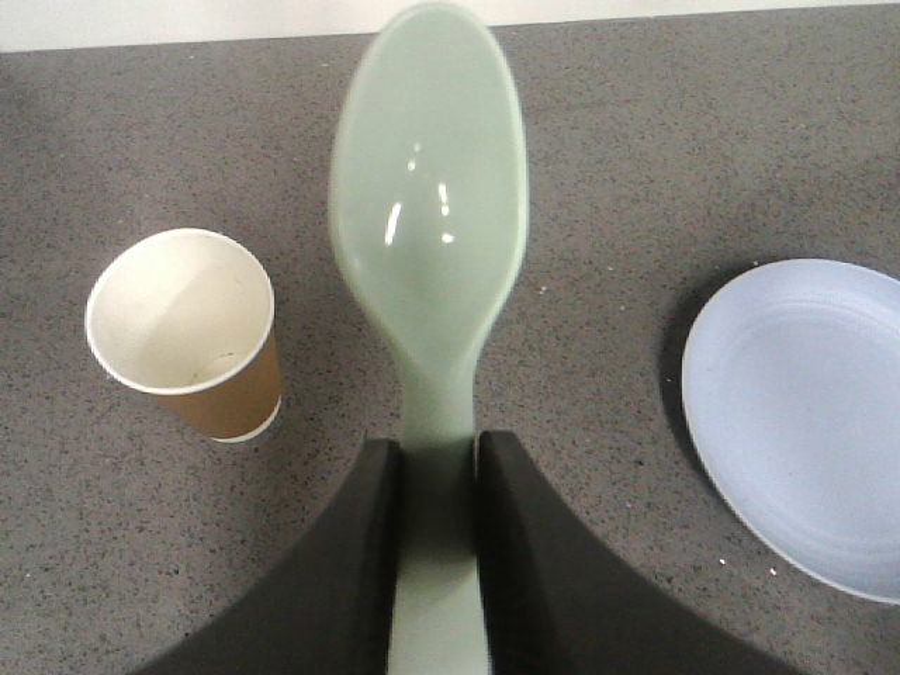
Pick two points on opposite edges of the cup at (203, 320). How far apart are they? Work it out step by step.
Real size: about 8.6 cm
Edge pixels: (154, 399), (248, 251)
Size in pixels = sqrt((248 - 154)^2 + (399 - 251)^2) = 175 px
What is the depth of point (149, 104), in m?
0.56
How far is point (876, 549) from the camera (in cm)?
42.4
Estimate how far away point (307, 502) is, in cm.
42.4
